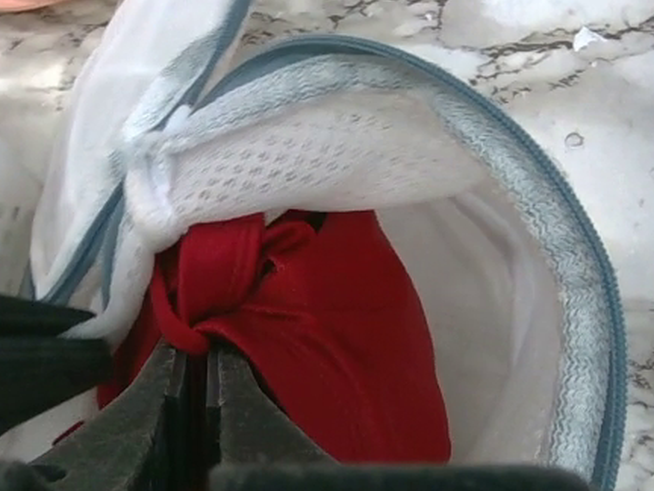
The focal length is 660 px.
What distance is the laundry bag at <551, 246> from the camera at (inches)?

It's roughly 5.1 inches from the lens.

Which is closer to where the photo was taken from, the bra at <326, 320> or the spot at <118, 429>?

The spot at <118, 429> is nearer.

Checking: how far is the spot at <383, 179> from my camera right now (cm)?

Approximately 14.7 centimeters.

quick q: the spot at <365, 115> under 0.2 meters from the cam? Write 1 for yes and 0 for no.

1

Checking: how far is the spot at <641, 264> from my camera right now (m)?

0.242 meters, roughly.

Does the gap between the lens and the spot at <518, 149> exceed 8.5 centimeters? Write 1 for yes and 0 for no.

1

